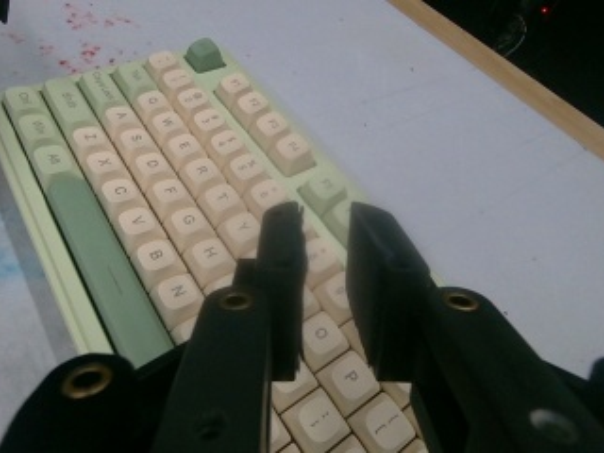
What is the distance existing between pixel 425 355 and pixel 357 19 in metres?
0.395

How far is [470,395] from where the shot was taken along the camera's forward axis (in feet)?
0.186

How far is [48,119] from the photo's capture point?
0.195m

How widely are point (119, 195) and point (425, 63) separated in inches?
12.07

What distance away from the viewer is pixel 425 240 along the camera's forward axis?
24.1cm

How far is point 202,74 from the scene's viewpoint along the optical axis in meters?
0.244

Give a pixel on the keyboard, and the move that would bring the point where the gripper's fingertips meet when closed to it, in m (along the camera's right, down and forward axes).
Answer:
[127,199], offset (-0.081, -0.018, 0.062)

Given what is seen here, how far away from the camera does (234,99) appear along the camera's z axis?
0.227 meters

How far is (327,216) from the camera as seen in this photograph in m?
0.190

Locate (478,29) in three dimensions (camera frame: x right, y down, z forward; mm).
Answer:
(663, -743, 1550)

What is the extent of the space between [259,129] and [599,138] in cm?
35.2

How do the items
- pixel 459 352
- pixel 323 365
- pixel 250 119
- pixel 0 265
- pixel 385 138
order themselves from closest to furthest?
pixel 459 352 < pixel 323 365 < pixel 0 265 < pixel 250 119 < pixel 385 138

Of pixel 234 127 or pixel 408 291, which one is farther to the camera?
pixel 234 127

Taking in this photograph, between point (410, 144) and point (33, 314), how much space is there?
0.248 meters

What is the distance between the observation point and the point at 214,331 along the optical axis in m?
0.064

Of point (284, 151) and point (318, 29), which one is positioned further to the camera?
point (318, 29)

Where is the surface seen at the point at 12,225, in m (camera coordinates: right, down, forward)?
(-0.136, 0.000, 0.188)

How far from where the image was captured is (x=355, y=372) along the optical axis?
14.9 cm
